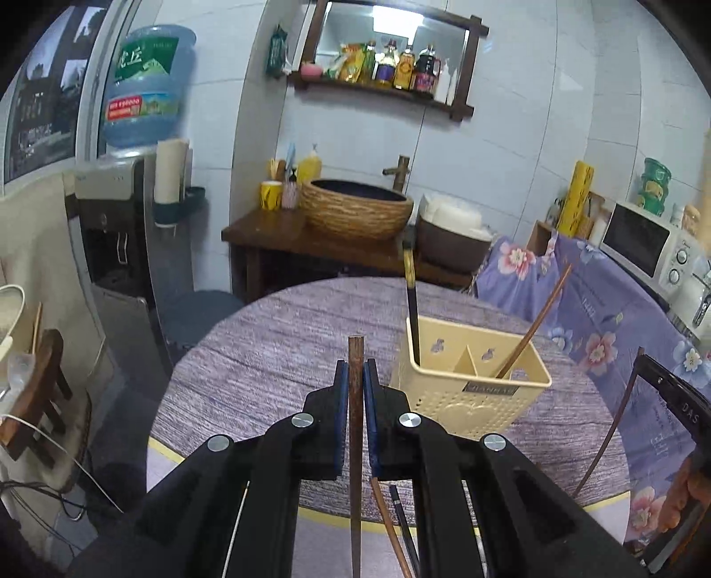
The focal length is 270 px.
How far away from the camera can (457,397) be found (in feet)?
0.67

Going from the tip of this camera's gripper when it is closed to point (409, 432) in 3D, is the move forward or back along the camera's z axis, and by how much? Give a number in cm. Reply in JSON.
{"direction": "back", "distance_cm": 6.2}

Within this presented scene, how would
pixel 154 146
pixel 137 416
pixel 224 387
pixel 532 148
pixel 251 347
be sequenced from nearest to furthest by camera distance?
pixel 224 387 < pixel 251 347 < pixel 154 146 < pixel 137 416 < pixel 532 148

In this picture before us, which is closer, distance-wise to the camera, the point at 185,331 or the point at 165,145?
the point at 165,145

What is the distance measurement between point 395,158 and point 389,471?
3.855 feet

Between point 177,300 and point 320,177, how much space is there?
76.1 cm

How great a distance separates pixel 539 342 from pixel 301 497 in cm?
56.8

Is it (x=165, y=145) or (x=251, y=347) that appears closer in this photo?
(x=251, y=347)

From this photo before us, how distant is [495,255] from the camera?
0.80m

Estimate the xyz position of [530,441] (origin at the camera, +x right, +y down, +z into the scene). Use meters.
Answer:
(0.256, 0.210, 0.299)

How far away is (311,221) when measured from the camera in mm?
833

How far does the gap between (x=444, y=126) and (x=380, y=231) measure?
0.62 meters

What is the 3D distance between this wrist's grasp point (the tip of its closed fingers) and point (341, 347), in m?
0.29

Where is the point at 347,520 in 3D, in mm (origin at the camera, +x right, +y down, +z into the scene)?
(-8, 216, 201)

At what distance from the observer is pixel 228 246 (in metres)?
0.84

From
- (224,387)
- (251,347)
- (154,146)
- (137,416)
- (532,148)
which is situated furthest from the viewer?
(532,148)

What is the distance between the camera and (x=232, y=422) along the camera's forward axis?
269mm

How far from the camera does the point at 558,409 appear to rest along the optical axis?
0.35 meters

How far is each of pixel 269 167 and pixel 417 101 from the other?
661 mm

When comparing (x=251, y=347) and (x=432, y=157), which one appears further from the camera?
(x=432, y=157)

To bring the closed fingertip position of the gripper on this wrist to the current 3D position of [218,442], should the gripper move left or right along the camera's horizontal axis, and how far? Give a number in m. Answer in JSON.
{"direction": "left", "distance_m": 0.038}

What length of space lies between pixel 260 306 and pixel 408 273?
323 millimetres

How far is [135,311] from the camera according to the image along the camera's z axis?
643mm

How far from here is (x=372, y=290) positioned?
1.904ft

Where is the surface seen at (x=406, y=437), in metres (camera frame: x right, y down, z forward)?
(0.014, 0.040, 0.070)

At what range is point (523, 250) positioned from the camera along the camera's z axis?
76.7cm

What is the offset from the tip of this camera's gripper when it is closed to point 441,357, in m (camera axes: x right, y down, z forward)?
(0.087, 0.025, 0.133)
